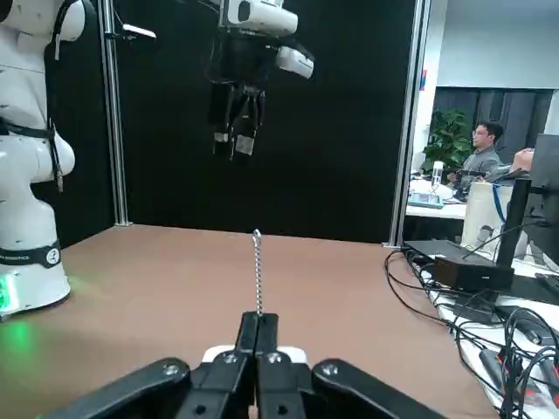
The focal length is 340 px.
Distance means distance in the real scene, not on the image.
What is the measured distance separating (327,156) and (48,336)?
1.04 metres

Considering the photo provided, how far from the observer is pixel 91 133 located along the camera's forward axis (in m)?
1.29

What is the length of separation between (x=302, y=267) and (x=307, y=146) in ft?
1.63

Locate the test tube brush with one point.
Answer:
(259, 273)

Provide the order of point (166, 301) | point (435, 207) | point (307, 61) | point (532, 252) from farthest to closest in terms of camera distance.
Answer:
point (435, 207) > point (532, 252) > point (166, 301) > point (307, 61)

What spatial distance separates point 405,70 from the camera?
48.41 inches

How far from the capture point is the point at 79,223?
49.21 inches

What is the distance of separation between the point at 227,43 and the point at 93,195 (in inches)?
44.02

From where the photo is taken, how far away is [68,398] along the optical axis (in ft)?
1.79

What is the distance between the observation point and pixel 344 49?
4.053 ft

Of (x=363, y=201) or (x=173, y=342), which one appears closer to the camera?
(x=173, y=342)

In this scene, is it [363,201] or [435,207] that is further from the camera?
[435,207]

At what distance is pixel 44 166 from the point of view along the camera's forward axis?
30.48 inches

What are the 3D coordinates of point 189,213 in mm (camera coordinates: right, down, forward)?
(-394, 11, 1471)

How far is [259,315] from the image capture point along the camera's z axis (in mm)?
148

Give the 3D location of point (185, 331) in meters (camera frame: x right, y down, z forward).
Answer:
(-0.209, 0.265, 0.742)

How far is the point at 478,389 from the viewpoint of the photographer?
2.001 feet

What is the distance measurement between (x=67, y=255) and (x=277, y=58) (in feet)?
3.38
